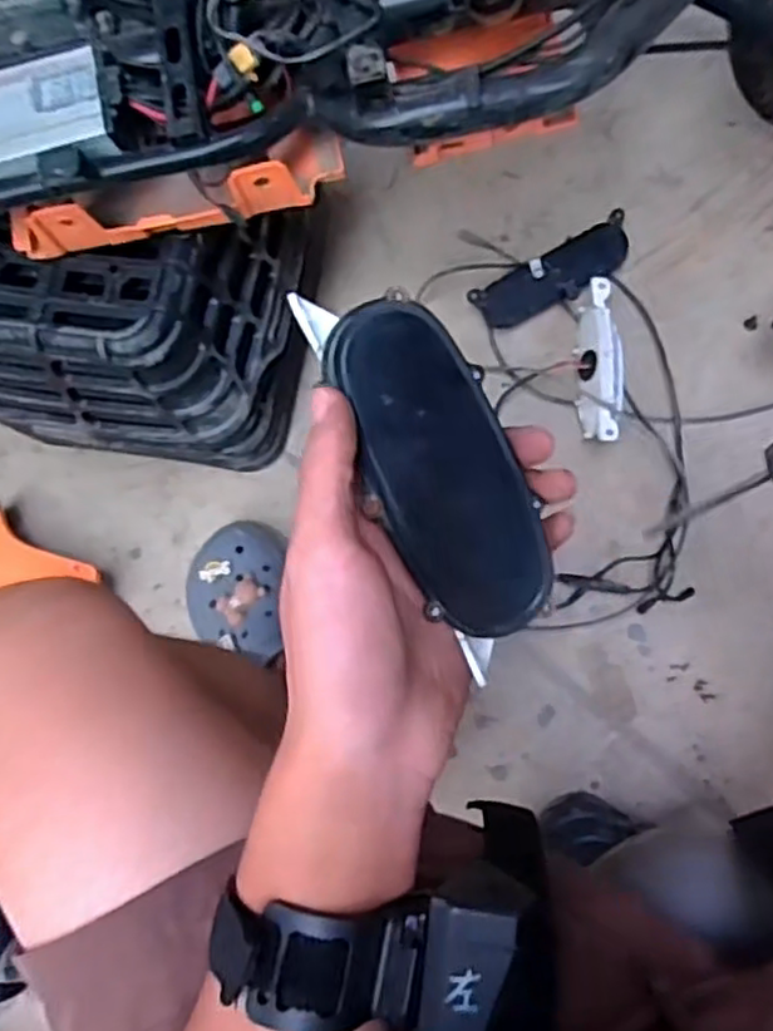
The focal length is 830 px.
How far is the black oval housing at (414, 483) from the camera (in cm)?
30.0
